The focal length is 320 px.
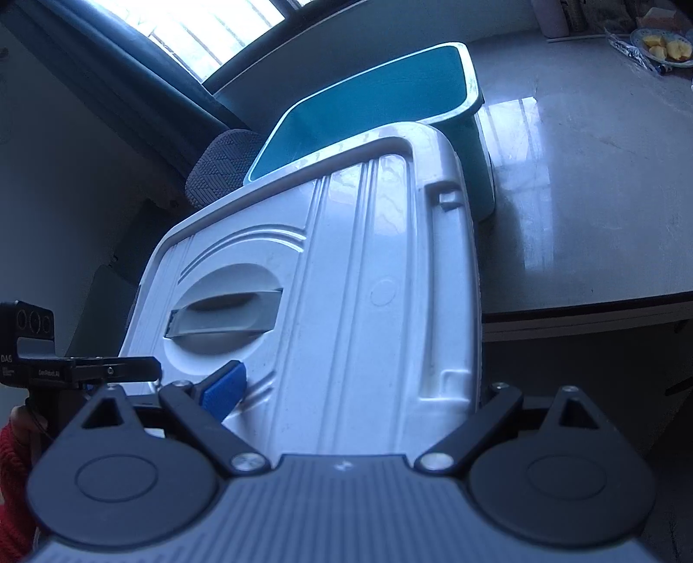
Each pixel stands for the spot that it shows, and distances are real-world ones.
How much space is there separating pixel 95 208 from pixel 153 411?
1.630 meters

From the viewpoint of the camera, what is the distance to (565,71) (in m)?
0.397

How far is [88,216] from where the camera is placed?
1136 millimetres

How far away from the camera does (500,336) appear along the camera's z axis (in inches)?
11.18

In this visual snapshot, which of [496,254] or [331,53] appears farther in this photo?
[331,53]

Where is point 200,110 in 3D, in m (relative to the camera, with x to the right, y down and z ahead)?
(-0.507, -0.650, 0.935)

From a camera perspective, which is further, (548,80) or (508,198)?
(548,80)

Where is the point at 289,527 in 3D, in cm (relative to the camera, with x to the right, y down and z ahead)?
(-0.8, 3.6, 4.0)

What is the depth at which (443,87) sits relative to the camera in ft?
1.039

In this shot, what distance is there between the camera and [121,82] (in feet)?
2.354

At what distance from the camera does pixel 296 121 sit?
0.430m

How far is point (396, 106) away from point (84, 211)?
1.493m

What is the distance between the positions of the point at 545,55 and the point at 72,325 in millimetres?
1884

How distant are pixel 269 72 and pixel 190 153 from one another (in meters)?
0.412

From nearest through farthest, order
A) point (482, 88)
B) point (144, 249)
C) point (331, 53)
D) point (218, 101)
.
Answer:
point (482, 88) < point (331, 53) < point (218, 101) < point (144, 249)

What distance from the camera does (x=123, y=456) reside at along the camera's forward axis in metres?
0.049

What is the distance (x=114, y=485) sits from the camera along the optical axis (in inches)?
1.61

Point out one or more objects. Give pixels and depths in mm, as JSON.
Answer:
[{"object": "tabletop", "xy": [585, 195], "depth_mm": 287}]
